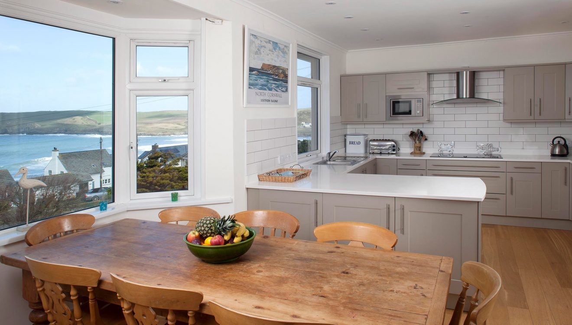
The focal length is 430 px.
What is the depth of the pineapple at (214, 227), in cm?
206.8
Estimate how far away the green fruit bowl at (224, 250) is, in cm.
204.7
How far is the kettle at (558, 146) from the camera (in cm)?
547.7
